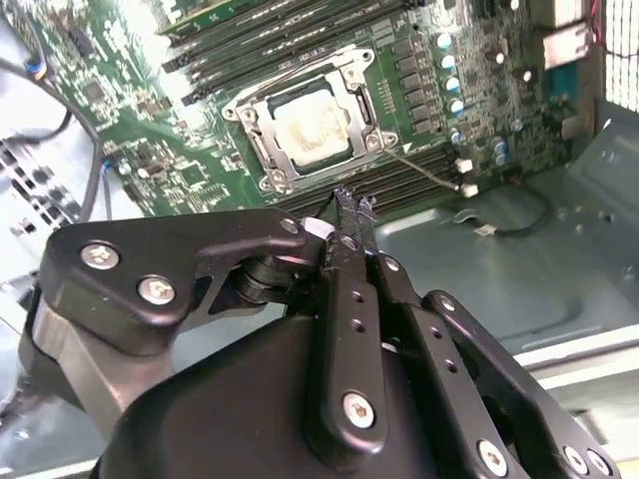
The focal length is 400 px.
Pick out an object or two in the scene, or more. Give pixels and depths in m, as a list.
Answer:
- thin locking lever (431, 175): 0.280 m

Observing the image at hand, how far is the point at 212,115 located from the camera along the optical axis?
0.26 meters

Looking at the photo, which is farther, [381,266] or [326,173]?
[326,173]

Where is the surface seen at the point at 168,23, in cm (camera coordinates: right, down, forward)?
(-8.7, -12.6, 23.0)

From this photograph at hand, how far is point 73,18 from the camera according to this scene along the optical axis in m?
0.23

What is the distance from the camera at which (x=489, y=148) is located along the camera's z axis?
0.896ft

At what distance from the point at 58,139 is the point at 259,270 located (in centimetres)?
25.5

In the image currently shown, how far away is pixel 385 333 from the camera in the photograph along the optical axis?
10.3cm

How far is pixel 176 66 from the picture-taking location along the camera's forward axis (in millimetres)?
238

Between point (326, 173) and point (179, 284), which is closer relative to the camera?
point (179, 284)

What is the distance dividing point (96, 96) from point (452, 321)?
25.6 centimetres

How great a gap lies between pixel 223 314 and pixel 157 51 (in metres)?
0.20

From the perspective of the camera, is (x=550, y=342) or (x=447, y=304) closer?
(x=447, y=304)

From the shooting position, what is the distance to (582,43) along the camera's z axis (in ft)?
0.69

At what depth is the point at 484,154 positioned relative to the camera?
27.5 cm

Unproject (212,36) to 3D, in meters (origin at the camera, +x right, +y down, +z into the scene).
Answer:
(-0.062, -0.118, 0.230)

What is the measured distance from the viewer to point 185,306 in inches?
2.77

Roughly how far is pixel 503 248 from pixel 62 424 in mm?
304
